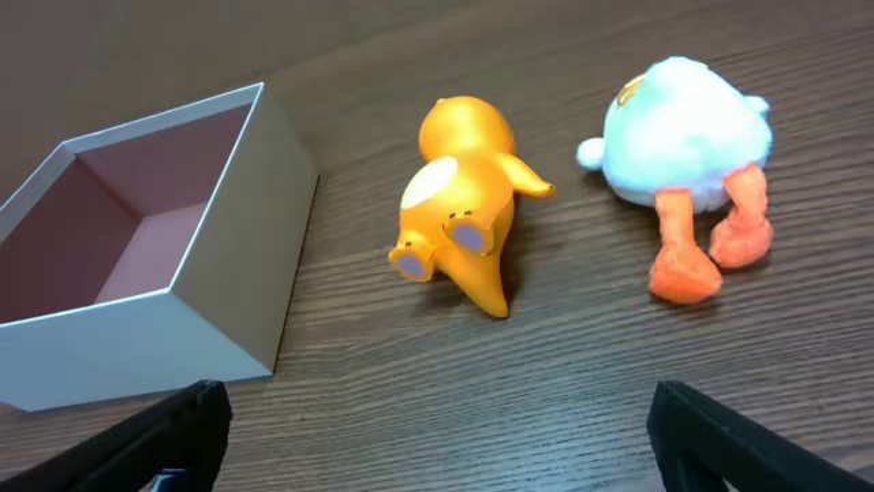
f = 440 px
Prompt: If the white toy tows the orange toy animal behind it, which way is the pair heading in the image, right or left?
Response: right

Prompt: Would shifting the white toy to the right, in the camera's view, reduce its clearance from the orange toy animal?
Response: no

